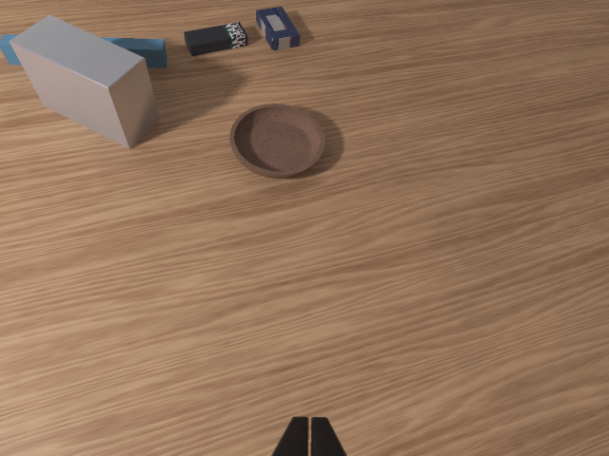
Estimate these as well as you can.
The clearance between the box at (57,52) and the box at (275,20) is 7 inches.
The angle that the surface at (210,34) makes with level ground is 0°.
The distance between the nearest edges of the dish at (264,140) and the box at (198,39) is 5 inches.
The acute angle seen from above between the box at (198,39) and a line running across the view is 25°.
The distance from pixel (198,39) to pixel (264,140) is 6 inches.
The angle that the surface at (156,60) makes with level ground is 90°.
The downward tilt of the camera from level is 58°.
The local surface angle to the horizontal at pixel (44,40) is 0°.
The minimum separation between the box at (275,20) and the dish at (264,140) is 4 inches.
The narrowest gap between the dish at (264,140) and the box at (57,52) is 3 inches.
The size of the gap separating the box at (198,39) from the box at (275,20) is 1 inch.
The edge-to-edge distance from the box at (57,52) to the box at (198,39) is 4 inches.
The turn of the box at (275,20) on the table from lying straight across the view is 67°.
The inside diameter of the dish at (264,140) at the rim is 3 inches.
